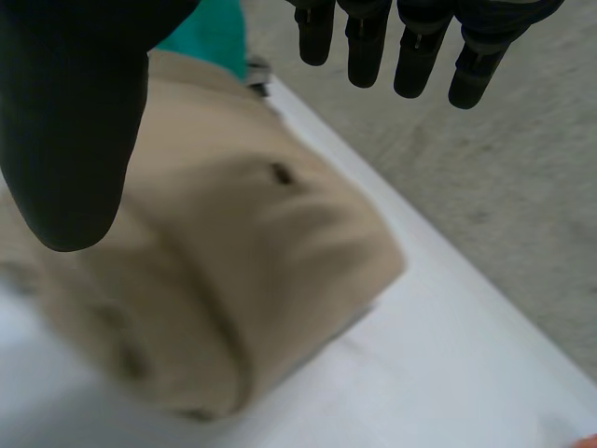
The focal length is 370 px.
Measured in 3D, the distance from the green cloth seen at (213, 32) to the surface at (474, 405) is 50.7 centimeters.
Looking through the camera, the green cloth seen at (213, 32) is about 48.0 centimeters away.
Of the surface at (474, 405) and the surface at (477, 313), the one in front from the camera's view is the surface at (474, 405).
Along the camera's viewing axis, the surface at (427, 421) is 24.5 centimeters out.
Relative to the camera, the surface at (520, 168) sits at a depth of 62.3 centimeters.
